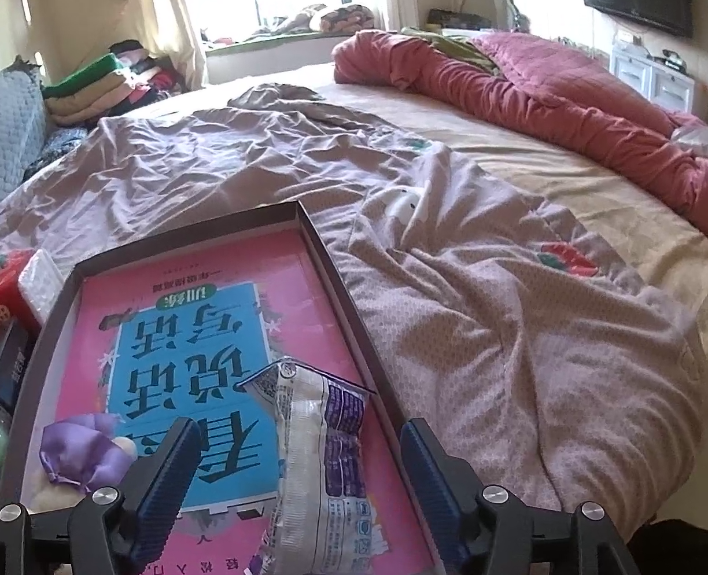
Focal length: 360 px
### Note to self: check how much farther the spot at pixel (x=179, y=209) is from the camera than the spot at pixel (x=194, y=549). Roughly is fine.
Seen from the camera, the spot at pixel (x=179, y=209) lies further off than the spot at pixel (x=194, y=549) by about 9 inches.

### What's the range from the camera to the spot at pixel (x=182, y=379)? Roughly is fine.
The spot at pixel (x=182, y=379) appears at a camera distance of 8 inches.

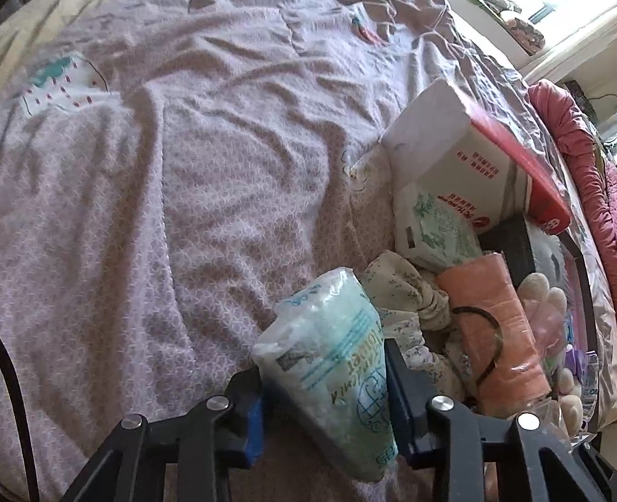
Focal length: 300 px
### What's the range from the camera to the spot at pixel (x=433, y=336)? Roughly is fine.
The spot at pixel (x=433, y=336) appears at a camera distance of 6 inches.

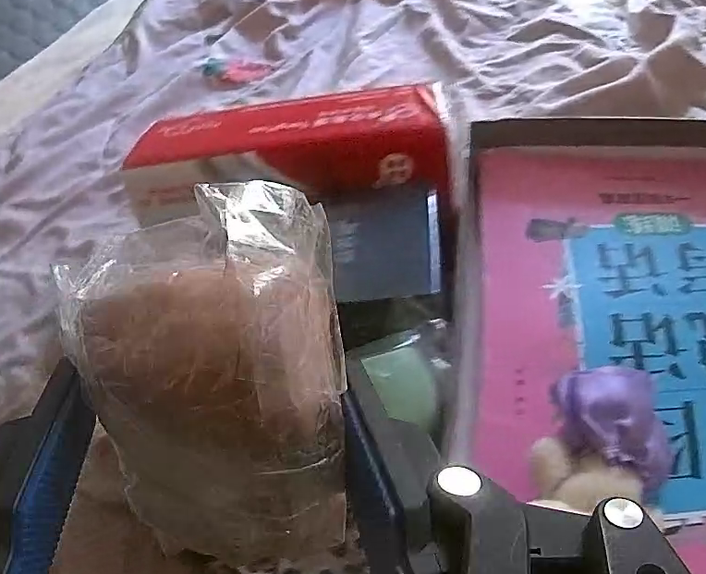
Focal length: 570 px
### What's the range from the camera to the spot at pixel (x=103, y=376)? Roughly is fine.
The spot at pixel (x=103, y=376) appears at a camera distance of 4 inches.

